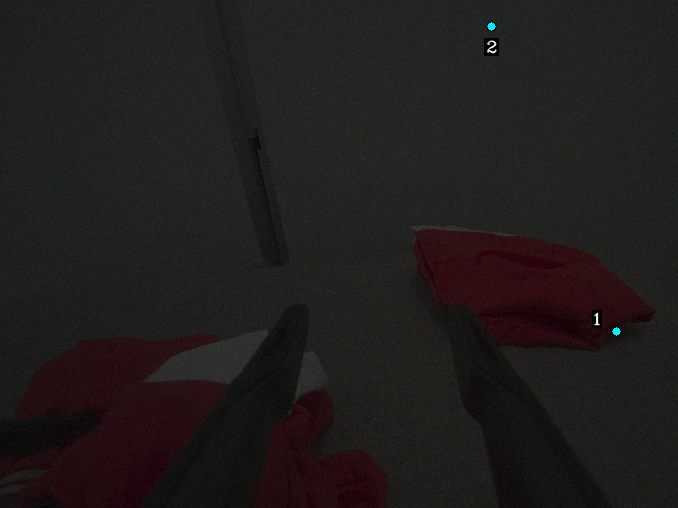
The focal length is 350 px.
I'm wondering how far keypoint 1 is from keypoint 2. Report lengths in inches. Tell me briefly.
They're about 21.3 inches apart.
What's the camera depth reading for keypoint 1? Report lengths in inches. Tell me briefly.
9.9 inches from the camera.
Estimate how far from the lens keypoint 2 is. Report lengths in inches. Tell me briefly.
About 22.6 inches.
